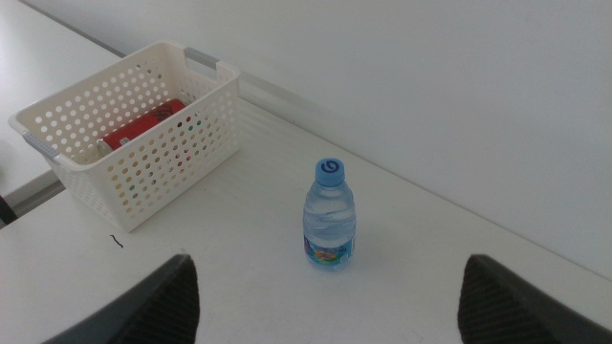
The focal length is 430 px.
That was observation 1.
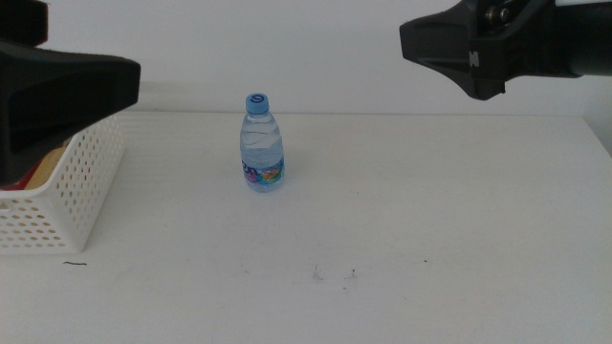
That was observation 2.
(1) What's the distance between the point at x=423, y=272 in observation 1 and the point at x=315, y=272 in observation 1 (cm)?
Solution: 13.9
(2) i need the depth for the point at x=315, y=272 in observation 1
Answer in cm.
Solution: 56.5
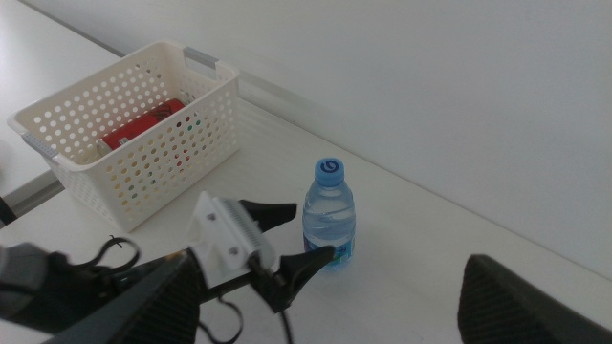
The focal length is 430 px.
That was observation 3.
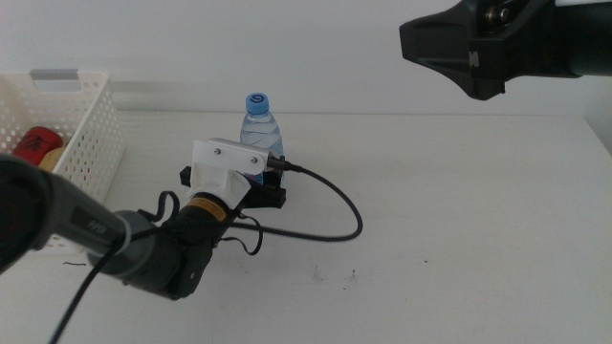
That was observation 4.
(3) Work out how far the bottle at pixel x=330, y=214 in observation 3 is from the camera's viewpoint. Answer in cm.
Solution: 46.9
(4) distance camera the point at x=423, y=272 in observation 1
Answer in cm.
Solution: 56.5
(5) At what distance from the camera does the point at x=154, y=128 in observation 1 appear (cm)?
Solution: 53.2
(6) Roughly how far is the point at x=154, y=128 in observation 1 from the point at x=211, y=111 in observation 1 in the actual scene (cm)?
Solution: 10.2
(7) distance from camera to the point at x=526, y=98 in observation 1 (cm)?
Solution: 46.7
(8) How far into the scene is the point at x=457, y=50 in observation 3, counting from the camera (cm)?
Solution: 48.7
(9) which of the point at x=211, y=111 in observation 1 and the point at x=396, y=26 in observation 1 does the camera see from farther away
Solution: point at x=211, y=111 in observation 1
